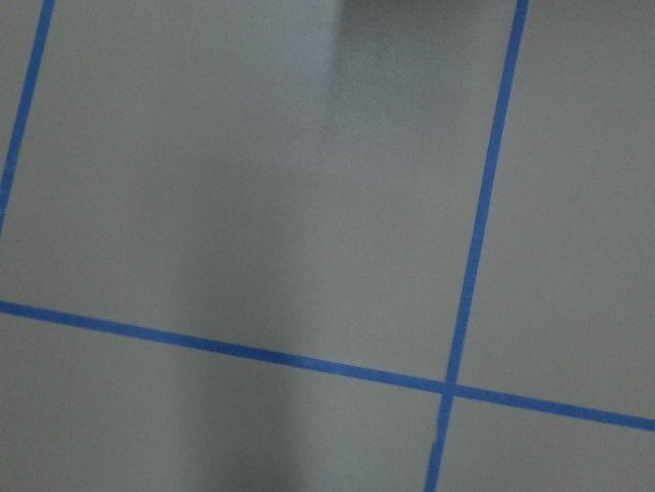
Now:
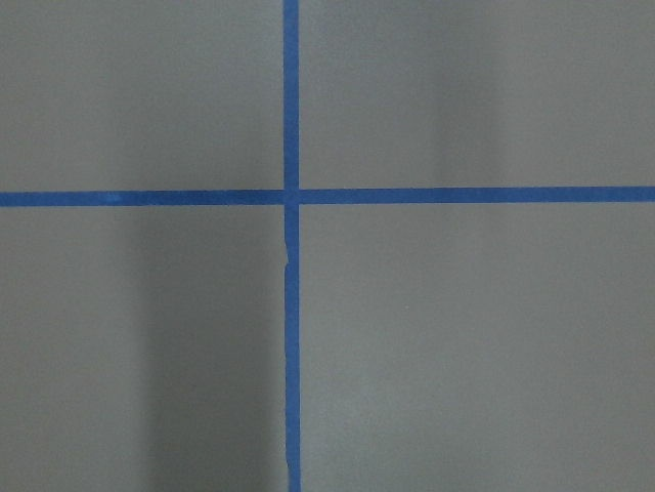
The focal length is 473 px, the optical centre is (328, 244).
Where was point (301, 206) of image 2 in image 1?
[456, 398]
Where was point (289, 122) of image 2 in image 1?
[455, 329]
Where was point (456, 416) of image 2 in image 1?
out of view
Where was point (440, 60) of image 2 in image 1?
[576, 307]
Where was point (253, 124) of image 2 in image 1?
[427, 325]
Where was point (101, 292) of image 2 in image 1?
[278, 433]
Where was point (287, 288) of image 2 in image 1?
[428, 458]
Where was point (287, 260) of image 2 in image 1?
[432, 436]
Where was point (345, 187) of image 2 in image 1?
[488, 387]
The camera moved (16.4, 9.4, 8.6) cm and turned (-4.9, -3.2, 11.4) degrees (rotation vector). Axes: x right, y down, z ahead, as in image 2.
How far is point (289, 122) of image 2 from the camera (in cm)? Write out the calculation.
In image 1: (455, 329)
Lens distortion: small
Without the rotation = (455, 329) rotated by (4.9, 3.2, -11.4) degrees = (493, 260)
Parallax in x = 493 - 289 = 204 px
Pixels from centre = 493 - 328 = 165 px
Depth = (focal length × move right - pixels from centre × move ahead) / parallax = (473 × 16.4 - 165 × 8.6) / 204 = (7757.2 - 1419) / 204 = 6338.2 / 204 = 31.1 cm
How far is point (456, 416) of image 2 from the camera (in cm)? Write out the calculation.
In image 1: out of view, so can't triangulate
Depth by eye ≈ 32.2 cm
